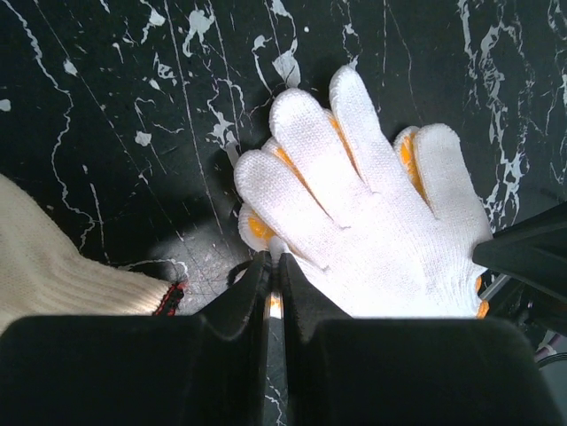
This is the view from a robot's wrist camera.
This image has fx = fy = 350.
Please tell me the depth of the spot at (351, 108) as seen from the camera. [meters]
~0.183 meters

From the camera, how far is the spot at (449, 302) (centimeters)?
~22.9 centimeters

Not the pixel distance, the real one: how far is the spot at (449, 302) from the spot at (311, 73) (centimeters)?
~17.0 centimeters

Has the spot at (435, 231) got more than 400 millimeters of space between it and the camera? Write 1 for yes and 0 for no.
0

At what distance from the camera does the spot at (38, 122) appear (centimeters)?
~13.0 centimeters

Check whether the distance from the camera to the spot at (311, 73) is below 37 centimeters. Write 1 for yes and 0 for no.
1

